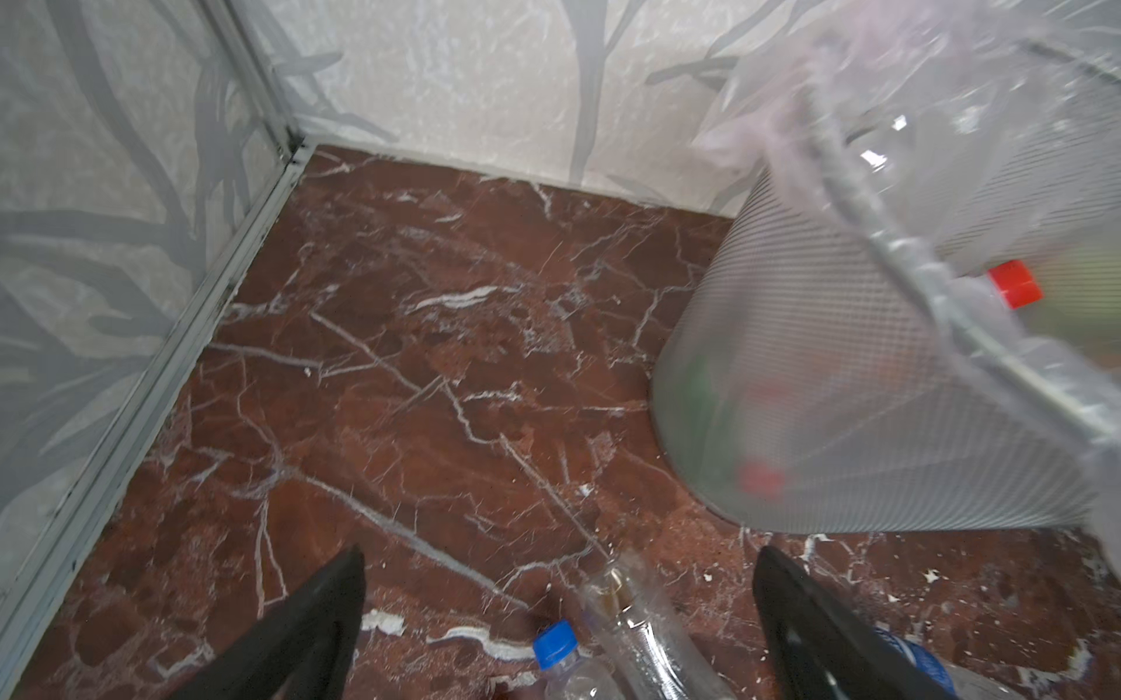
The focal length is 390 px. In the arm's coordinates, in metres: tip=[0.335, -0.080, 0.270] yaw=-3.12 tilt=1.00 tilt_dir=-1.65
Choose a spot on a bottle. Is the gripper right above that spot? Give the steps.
Bottle: at (562, 669)
Going straight down, the gripper lands at: (509, 588)
Gap right in the picture ≈ 0.038 m
Gap up in the picture ≈ -0.047 m
Picture right, in the arm's axes = (cos(yaw), sin(yaw)) = (cos(-3.12), sin(-3.12)) = (-1.000, -0.022)
Picture up, in the arm's axes = (-sin(yaw), cos(yaw)) = (0.022, -1.000)
Move = gap right · picture right + gap up · picture up = 0.038 · (-1.000, -0.022) + (-0.047) · (0.022, -1.000) = (-0.039, 0.046) m
New position = tip + move = (0.335, -0.080) + (-0.039, 0.046) = (0.296, -0.034) m
Length of the move = √((-0.039)² + 0.046²) = 0.060 m
Lined up (within 0.02 m)? 0.060 ≥ 0.02, so no
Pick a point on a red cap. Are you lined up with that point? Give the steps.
Red cap: at (1010, 275)
Going straight down, the gripper lands at: (509, 588)
Gap right in the picture ≈ 0.327 m
Gap up in the picture ≈ 0.169 m
Picture right, in the arm's axes = (cos(yaw), sin(yaw)) = (cos(-3.12), sin(-3.12)) = (-1.000, -0.022)
Picture up, in the arm's axes = (-sin(yaw), cos(yaw)) = (0.022, -1.000)
Move = gap right · picture right + gap up · picture up = 0.327 · (-1.000, -0.022) + 0.169 · (0.022, -1.000) = (-0.323, -0.176) m
New position = tip + move = (0.335, -0.080) + (-0.323, -0.176) = (0.012, -0.256) m
Length of the move = √((-0.323)² + (-0.176)²) = 0.368 m
Lined up (within 0.02 m)? 0.368 ≥ 0.02, so no
